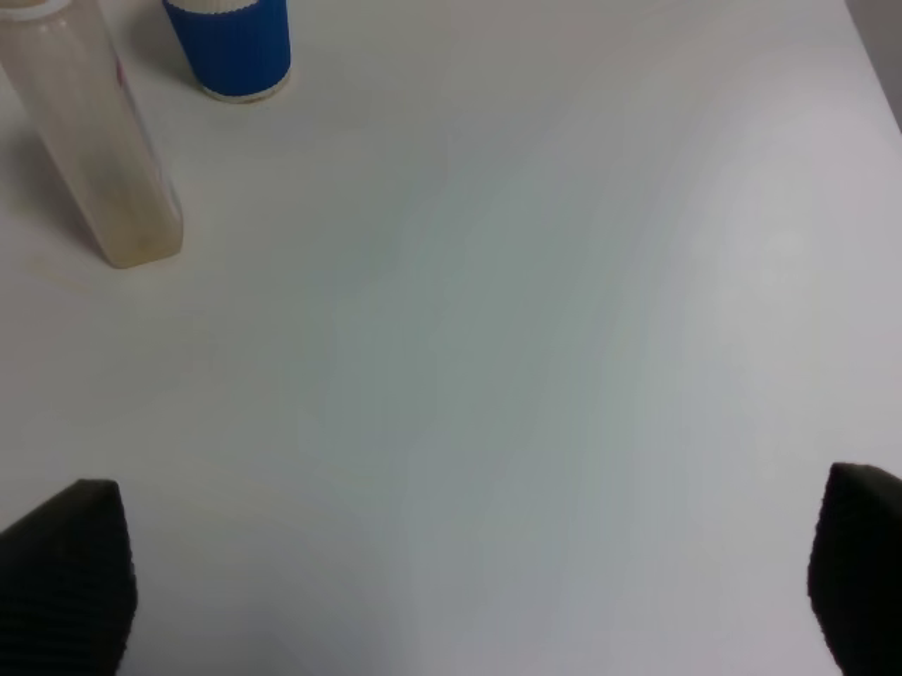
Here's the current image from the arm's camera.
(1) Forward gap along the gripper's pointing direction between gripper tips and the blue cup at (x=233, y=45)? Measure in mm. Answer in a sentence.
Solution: Along the gripper's pointing direction, the blue cup at (x=233, y=45) lies ahead of the fingertips by 387 mm.
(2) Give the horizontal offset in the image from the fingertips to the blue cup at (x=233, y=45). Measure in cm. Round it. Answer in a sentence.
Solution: Laterally, the blue cup at (x=233, y=45) lies away from the gripper tips by 12 cm to the left.
